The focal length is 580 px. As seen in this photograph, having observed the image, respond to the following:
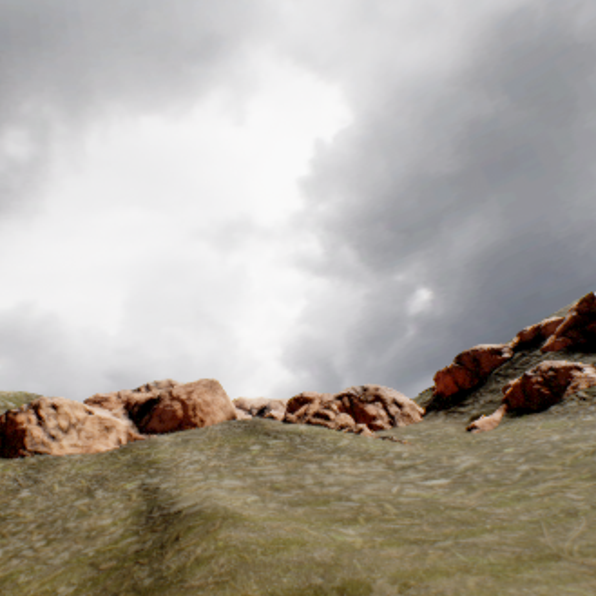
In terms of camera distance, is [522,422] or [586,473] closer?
[586,473]

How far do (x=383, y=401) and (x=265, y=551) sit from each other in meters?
37.4

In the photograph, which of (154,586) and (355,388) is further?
(355,388)

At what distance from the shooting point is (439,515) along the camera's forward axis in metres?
22.0

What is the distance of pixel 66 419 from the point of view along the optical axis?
52.7m

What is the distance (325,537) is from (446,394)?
42098 millimetres

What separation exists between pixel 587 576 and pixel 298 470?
18.5 metres

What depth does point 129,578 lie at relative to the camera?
18247 mm

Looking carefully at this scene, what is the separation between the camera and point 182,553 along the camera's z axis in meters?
18.8

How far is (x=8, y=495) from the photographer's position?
1392 inches

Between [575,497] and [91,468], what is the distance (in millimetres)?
30557

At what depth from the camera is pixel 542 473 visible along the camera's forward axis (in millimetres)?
26731

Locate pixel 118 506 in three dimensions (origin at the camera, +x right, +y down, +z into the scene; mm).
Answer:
(-9258, 10721, 28707)

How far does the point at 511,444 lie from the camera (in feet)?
113

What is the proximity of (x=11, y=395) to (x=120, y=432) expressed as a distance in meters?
31.5

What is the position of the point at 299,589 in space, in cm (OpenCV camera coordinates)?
(-4, 783, 1550)

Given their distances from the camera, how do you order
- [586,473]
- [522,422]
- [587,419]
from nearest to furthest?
[586,473], [587,419], [522,422]

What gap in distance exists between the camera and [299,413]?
48.5m

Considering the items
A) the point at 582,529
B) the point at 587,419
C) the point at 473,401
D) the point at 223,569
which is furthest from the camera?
the point at 473,401

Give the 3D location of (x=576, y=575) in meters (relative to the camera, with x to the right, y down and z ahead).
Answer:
(6.85, 6.98, 15.24)

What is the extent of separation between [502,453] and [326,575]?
62.6 feet

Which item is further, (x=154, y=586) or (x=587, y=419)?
(x=587, y=419)

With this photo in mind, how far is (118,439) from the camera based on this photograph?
4919 cm
